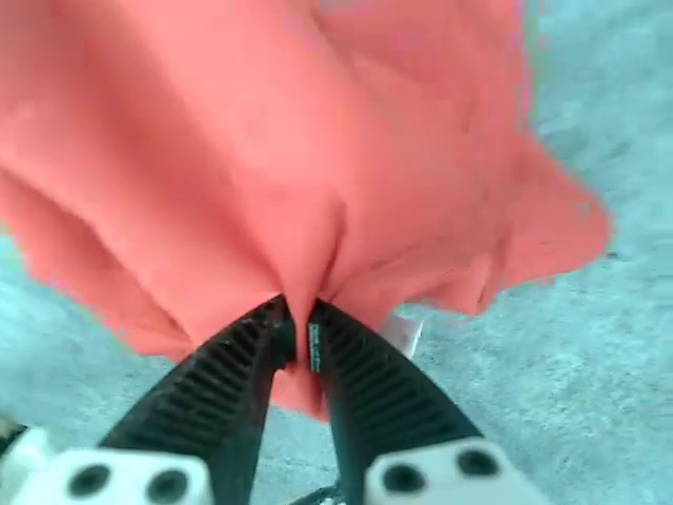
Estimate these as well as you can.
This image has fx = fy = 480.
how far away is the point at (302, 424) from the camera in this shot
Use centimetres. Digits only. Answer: 25.1
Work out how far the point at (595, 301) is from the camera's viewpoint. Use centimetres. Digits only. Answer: 20.3
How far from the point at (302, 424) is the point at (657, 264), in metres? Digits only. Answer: 0.180
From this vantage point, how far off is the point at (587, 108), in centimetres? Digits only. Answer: 16.3
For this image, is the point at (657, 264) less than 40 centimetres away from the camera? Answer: Yes
